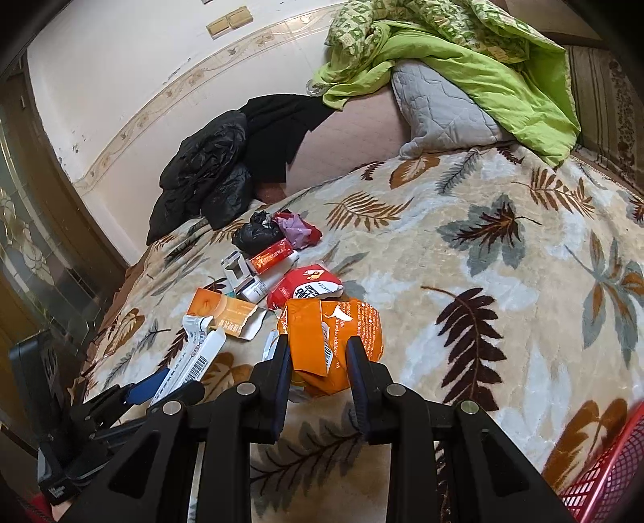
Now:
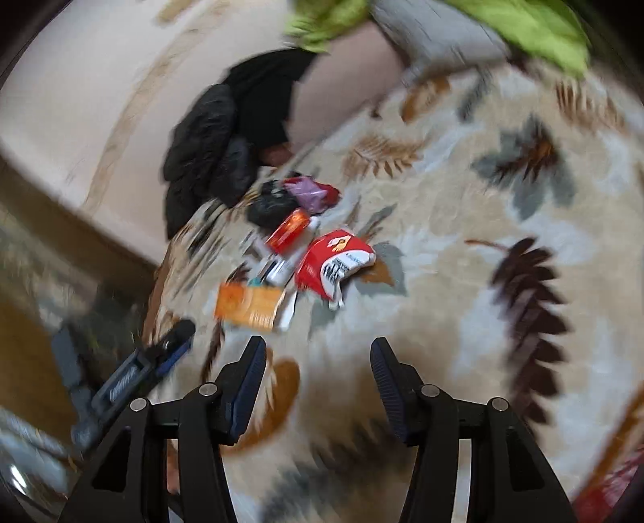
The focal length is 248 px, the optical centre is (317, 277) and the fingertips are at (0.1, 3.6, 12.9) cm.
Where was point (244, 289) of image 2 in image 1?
[220, 297]
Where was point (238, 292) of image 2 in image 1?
[214, 299]
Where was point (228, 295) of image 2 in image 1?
[204, 299]
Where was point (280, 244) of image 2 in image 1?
[261, 266]
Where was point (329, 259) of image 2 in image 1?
[303, 285]
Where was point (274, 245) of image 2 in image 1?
[256, 265]
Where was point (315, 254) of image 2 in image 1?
[290, 280]
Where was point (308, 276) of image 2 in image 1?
[281, 296]
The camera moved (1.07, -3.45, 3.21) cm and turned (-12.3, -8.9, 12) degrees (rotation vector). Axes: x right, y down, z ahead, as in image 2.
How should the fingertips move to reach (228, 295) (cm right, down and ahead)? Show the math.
In image 1: (204, 299)
Lens distortion: too large to triangulate
Estimated depth ≈ 29.8 cm
Right of the camera ≈ -11.3 cm
Down from the camera ≈ 2.2 cm
From the fingertips = (right, down, depth) - fingertips = (-11.3, 2.2, 29.8) - (0.1, 3.6, 12.9) = (-11.4, -1.4, 16.9) cm
Between the fingers? no
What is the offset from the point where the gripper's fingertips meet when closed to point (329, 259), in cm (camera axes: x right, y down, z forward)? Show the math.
In image 1: (303, 285)
Lens distortion: small
Without the rotation = (303, 285) rotated by (12.3, 8.9, -12) degrees = (338, 230)
Disparity in y = 230 - 259 = -29 px
Pixels from centre = 230 - 277 = -47 px
Depth = (focal length · move down - pixels from centre · move ahead) / disparity = (248 · (-3.45) - (-47) · 3.21) / (-29) = (-855.6 - (-150.87)) / (-29) = -704.73 / (-29) = 24.3 cm
Right of the camera = (x - centre x) · depth / focal length = (329 - 317) · 24.3 / 248 = 1.2 cm
Down from the camera = (y - centre y) · depth / focal length = (259 - 277) · 24.3 / 248 = -1.8 cm
From the fingertips = (right, down, depth) - fingertips = (1.2, -1.8, 24.3) - (0.1, 3.6, 12.9) = (1.1, -5.4, 11.4) cm
Between the fingers? no
